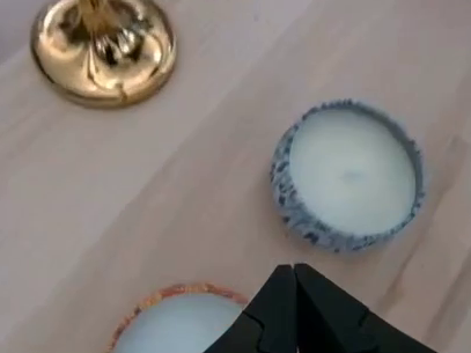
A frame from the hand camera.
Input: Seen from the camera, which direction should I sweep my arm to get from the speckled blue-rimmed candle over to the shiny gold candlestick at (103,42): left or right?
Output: left
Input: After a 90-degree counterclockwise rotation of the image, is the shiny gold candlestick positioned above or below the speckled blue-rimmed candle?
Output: below
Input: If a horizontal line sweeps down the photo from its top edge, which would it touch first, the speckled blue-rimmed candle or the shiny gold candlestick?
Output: the shiny gold candlestick
